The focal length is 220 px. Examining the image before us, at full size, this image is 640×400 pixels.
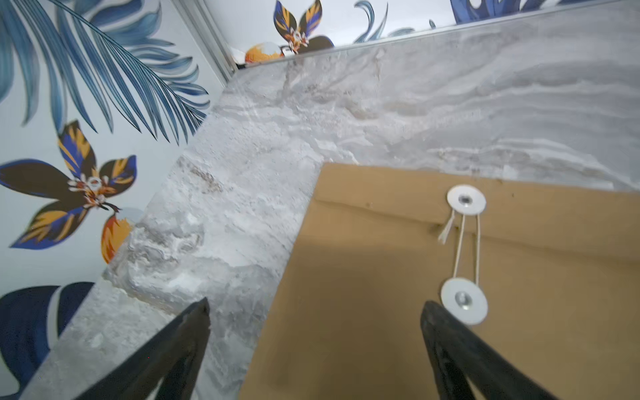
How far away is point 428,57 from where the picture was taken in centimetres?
28.6

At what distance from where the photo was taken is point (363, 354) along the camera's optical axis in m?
0.14

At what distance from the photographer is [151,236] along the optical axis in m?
0.25

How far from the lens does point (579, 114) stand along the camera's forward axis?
0.19m

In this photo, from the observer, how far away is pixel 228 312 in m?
0.17

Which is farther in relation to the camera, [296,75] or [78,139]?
[296,75]

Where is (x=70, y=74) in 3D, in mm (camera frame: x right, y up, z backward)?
(-252, 111, -230)

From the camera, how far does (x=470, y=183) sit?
177 millimetres

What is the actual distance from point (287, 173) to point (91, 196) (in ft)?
0.73

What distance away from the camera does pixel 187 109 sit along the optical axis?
352 mm

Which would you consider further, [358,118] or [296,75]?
[296,75]

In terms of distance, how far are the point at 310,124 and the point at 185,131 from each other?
213 millimetres

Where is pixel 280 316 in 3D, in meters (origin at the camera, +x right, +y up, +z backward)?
(-0.025, -0.085, -0.160)

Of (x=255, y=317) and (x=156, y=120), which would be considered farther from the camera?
(x=156, y=120)

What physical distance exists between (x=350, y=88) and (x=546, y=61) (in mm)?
203

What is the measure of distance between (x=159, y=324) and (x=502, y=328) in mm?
243

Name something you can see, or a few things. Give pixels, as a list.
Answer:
- string [477,249]

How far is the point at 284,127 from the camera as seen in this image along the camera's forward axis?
0.29 m
